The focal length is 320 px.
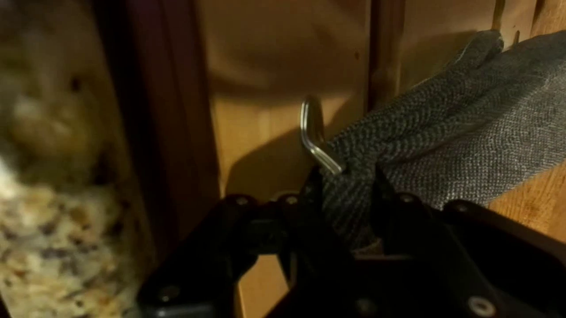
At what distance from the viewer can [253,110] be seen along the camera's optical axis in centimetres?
12.9

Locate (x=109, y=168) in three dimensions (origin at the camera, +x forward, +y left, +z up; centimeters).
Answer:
(7.3, 3.9, -0.2)

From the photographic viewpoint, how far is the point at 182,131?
0.110 meters

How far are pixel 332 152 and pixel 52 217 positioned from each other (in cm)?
11.9

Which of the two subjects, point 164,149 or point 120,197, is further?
point 164,149

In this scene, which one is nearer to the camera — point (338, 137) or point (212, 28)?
point (212, 28)

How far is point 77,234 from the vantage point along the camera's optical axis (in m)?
0.069

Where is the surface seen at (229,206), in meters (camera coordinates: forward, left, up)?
(0.118, 0.020, -0.017)

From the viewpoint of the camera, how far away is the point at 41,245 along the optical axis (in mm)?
67

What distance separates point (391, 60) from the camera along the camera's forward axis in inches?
8.64

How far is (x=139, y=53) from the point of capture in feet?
0.308

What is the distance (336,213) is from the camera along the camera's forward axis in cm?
15.2

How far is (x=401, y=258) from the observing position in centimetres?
9.6

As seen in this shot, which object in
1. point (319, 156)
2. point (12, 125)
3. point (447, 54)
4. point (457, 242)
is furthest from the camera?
point (447, 54)

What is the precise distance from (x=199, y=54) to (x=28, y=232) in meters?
0.068

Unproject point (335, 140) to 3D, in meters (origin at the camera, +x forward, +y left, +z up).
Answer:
(0.171, -0.027, 0.010)

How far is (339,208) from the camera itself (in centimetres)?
15.2

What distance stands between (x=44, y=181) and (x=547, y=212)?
1.023 m

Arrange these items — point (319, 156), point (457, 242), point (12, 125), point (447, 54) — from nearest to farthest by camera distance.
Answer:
point (12, 125) → point (457, 242) → point (319, 156) → point (447, 54)

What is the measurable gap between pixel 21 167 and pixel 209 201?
0.227ft

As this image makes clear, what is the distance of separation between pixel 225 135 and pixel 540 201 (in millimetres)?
953

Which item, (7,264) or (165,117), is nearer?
(7,264)

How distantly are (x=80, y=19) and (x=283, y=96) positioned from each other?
0.085 meters
